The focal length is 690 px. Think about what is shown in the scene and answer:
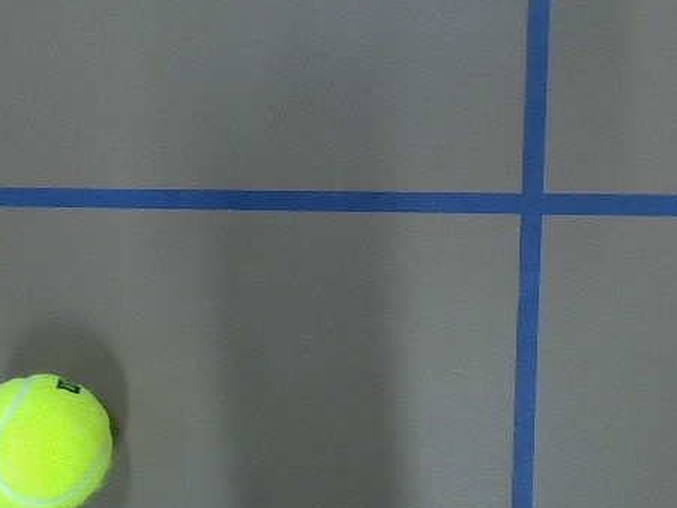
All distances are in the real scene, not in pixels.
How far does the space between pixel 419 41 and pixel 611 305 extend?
155 mm

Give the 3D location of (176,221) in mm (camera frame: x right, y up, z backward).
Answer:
(-83, 16, -354)

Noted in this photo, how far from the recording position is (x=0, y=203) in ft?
1.201

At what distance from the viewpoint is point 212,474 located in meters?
0.359

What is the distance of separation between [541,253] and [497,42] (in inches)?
4.01

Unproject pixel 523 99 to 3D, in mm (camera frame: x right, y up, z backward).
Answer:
(87, 73, -326)

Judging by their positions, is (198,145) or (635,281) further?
(198,145)

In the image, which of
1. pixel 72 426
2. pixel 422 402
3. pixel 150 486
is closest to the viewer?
pixel 72 426

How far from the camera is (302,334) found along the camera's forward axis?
348 millimetres

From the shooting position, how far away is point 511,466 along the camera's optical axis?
1.106ft

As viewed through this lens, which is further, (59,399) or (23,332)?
(23,332)

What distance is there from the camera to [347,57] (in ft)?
1.103

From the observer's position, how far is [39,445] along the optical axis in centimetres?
31.0

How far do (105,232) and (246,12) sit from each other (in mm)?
133

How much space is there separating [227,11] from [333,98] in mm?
69

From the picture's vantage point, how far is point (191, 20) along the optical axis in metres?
0.346

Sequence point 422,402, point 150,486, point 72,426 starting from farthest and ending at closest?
point 150,486 > point 422,402 > point 72,426

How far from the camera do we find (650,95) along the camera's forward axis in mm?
317

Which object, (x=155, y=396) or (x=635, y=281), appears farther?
(x=155, y=396)

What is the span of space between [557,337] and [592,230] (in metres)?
0.053

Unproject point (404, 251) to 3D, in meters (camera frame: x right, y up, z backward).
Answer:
(0.032, 0.001, -0.338)

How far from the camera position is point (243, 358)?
0.353 metres

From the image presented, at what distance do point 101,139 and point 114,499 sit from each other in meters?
0.189
